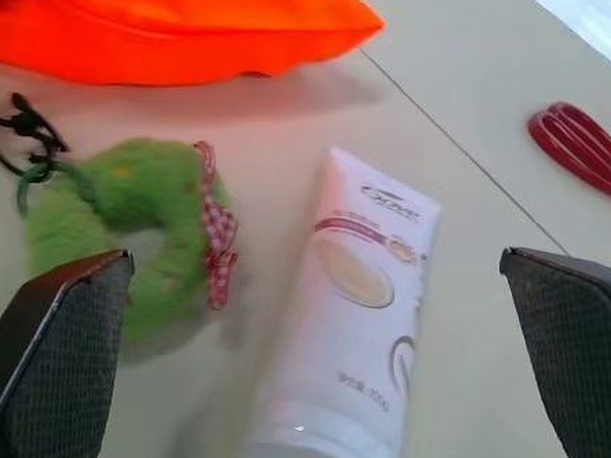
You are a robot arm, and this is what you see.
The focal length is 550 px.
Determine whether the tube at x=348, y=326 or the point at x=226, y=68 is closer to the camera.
the tube at x=348, y=326
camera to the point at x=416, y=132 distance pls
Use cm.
32.6 cm
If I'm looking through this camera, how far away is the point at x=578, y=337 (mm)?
80 mm
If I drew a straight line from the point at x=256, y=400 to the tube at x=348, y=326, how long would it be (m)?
0.038 m
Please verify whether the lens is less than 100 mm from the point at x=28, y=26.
no
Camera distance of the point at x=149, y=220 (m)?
0.180 m
